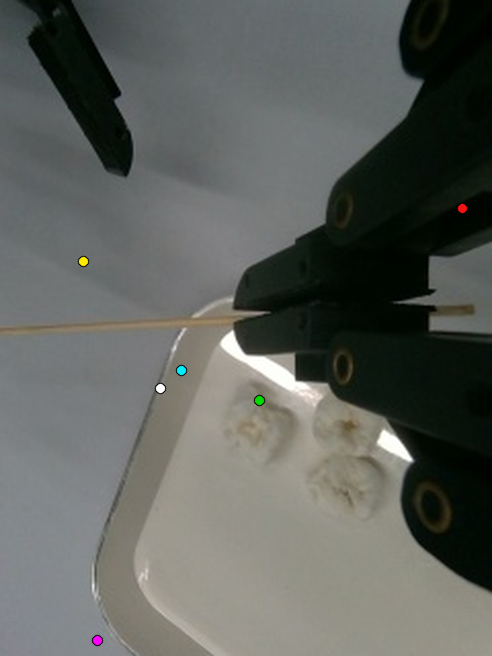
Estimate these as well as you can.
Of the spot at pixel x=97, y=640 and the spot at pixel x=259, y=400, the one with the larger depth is the spot at pixel x=97, y=640.
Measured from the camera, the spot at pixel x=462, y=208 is 6.6 centimetres away.
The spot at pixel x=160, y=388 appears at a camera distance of 16.0 centimetres.
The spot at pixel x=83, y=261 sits 19.7 centimetres from the camera.
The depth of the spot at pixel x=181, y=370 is 16.4 centimetres.
